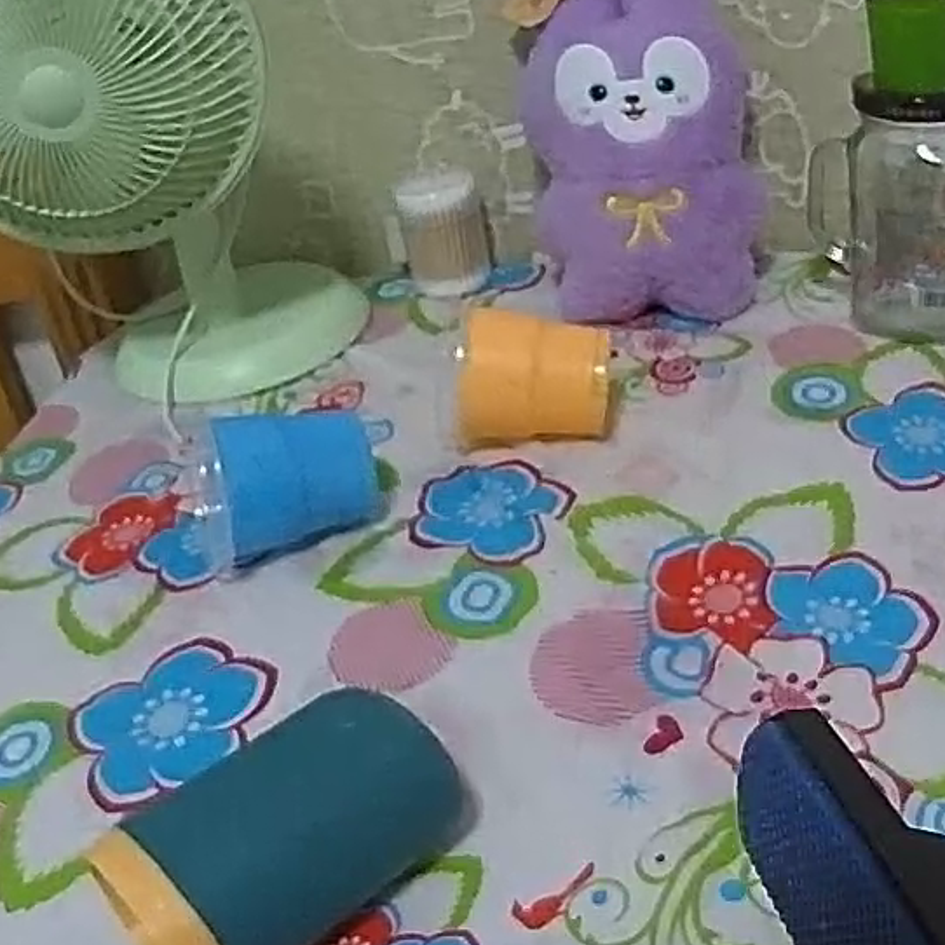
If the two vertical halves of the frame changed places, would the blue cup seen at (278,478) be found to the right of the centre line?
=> Yes.
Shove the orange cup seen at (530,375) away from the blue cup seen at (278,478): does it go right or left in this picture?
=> Right.
